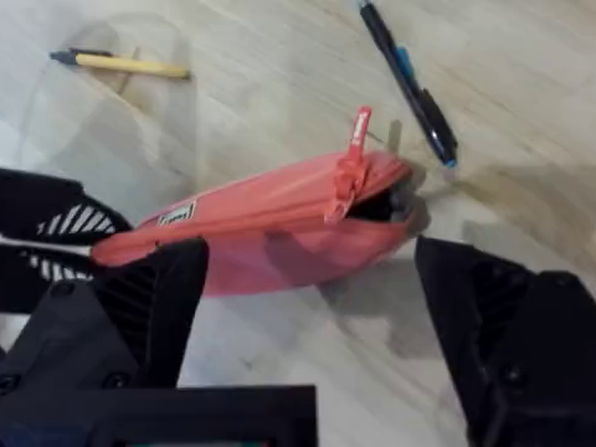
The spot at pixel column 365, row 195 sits 10.1 inches from the camera.
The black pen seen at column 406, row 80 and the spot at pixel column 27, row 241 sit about 10.8 inches from each other.
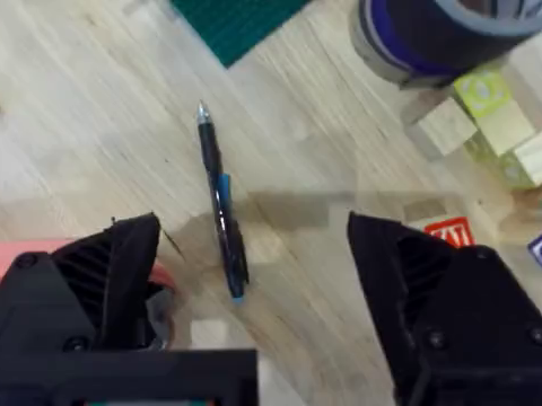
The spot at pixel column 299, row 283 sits 12.0 inches from the camera.
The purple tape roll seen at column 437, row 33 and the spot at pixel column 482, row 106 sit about 3.0 inches from each other.
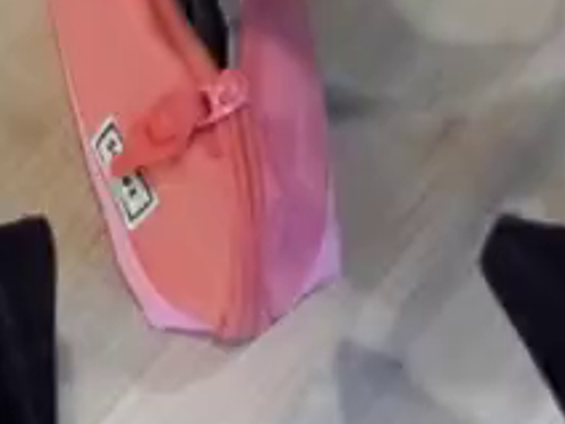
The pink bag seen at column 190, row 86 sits 11.6 inches from the camera.
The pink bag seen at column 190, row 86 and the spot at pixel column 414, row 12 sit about 6.6 inches from each other.
